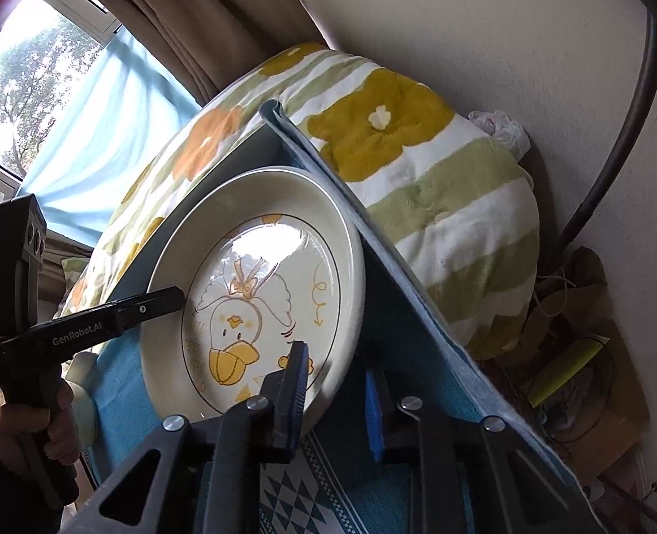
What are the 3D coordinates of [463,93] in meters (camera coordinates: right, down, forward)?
(0.303, -0.401, 0.480)

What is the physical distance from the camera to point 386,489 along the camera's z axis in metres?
0.10

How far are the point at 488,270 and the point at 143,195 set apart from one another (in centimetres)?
102.7

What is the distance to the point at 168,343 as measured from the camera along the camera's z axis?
17.3 cm

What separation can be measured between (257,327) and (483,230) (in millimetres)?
288

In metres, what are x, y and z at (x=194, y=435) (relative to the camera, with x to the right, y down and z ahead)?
(-0.041, 0.050, 0.065)

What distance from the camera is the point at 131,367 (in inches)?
8.74

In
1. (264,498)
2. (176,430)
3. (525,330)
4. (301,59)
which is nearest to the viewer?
(176,430)

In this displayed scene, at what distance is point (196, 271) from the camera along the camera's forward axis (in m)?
0.20

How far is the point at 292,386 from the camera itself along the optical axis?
0.09 m

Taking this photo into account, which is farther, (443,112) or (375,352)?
(443,112)

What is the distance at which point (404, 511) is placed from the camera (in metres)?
0.09

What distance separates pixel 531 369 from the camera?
53.5 centimetres

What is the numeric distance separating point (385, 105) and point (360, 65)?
194 mm

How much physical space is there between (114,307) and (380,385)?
0.15 meters

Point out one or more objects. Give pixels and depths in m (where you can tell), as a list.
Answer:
- cloth (412,370): 0.115 m
- window (22,74)

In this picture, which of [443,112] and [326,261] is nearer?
[326,261]

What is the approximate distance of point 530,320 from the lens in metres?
0.43
